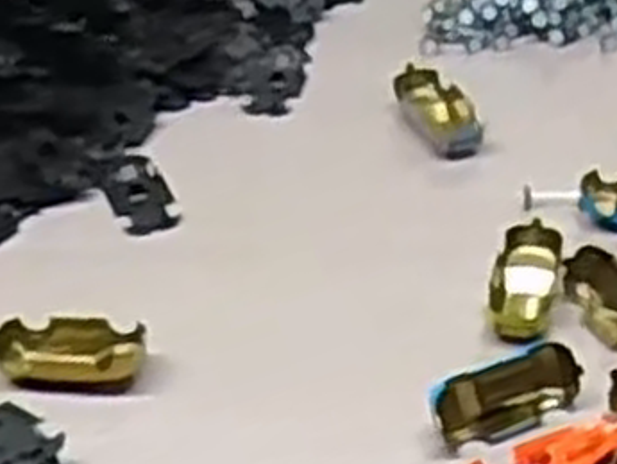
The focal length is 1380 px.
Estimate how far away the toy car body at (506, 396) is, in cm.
56.3
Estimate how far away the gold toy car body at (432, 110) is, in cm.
71.9
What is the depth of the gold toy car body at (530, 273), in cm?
61.5
